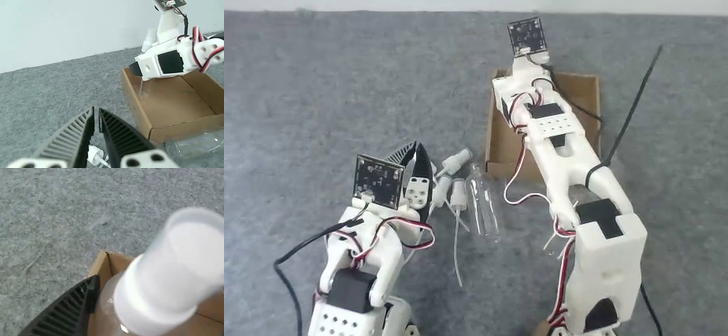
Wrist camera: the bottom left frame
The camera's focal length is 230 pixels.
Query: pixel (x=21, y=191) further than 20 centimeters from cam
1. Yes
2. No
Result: 1
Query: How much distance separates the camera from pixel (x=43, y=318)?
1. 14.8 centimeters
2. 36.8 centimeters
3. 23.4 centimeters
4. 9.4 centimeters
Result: 4
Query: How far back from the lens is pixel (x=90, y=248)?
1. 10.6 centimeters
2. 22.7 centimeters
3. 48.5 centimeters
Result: 2
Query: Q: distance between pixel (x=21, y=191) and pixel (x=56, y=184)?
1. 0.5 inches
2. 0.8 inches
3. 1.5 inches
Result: 3
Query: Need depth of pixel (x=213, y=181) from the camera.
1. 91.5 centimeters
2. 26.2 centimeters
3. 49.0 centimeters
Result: 2
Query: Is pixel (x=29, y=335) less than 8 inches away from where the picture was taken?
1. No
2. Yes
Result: 2
